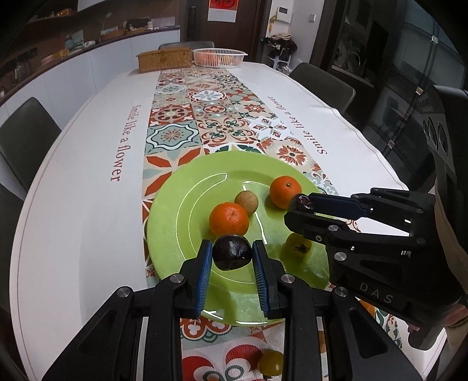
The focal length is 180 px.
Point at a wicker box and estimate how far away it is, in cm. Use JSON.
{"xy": [176, 57], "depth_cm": 60.3}
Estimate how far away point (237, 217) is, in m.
0.17
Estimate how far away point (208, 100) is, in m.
0.41
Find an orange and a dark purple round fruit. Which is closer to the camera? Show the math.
Orange: pixel (228, 217), depth ~ 17.1 cm
Dark purple round fruit: pixel (231, 249), depth ~ 11.4 cm
Compare the depths: 11.4 < 17.1
Answer: dark purple round fruit
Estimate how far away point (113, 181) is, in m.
0.23
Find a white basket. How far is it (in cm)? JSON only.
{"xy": [212, 57], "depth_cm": 63.8}
